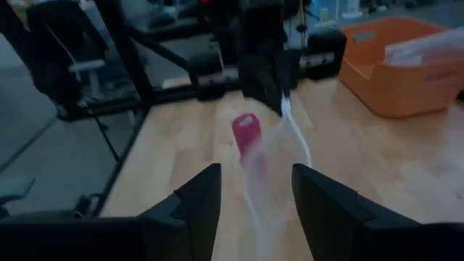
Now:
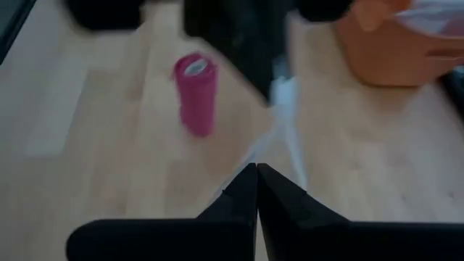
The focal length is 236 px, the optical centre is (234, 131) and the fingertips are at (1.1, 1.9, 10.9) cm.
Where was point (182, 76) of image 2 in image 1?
[239, 126]
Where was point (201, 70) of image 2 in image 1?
[249, 122]
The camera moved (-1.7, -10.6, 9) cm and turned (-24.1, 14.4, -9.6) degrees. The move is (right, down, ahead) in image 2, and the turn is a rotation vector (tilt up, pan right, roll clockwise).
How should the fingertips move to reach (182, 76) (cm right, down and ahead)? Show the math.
Match in image 1: (239, 126)
Lens distortion: small
Corrected for the turn = (239, 126) rotated by (24.1, -14.4, 9.6) degrees = (185, 13)
Disparity in y = 13 - 76 = -63 px
Pixels from centre = 13 - 131 = -118 px
Depth = (focal length · move down - pixels from centre · move ahead) / disparity = (236 · (-10.6) - (-118) · 9) / (-63) = (-2501.6 - (-1062)) / (-63) = -1439.6 / (-63) = 22.9 cm
Right of the camera = (x - centre x) · depth / focal length = (182 - 234) · 22.9 / 236 = -5.0 cm
Down from the camera = (y - centre y) · depth / focal length = (76 - 131) · 22.9 / 236 = -5.3 cm
Offset = (right, down, depth) - fingertips = (-5.0, -5.3, 22.9) - (1.1, 1.9, 10.9) = (-6.1, -7.2, 12.0) cm
If I closed now, would that point be between the fingertips? no
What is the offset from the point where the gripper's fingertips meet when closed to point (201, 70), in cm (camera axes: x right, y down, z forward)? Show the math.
Match in image 1: (249, 122)
Lens distortion: small
Corrected for the turn = (249, 122) rotated by (24.1, -14.4, 9.6) degrees = (197, 11)
Disparity in y = 11 - 70 = -59 px
Pixels from centre = 11 - 131 = -120 px
Depth = (focal length · move down - pixels from centre · move ahead) / disparity = (236 · (-10.6) - (-120) · 9) / (-59) = (-2501.6 - (-1080)) / (-59) = -1421.6 / (-59) = 24.1 cm
Right of the camera = (x - centre x) · depth / focal length = (201 - 234) · 24.1 / 236 = -3.4 cm
Down from the camera = (y - centre y) · depth / focal length = (70 - 131) · 24.1 / 236 = -6.2 cm
Offset = (right, down, depth) - fingertips = (-3.4, -6.2, 24.1) - (1.1, 1.9, 10.9) = (-4.5, -8.1, 13.2) cm
If I closed now, would that point be between the fingertips? no
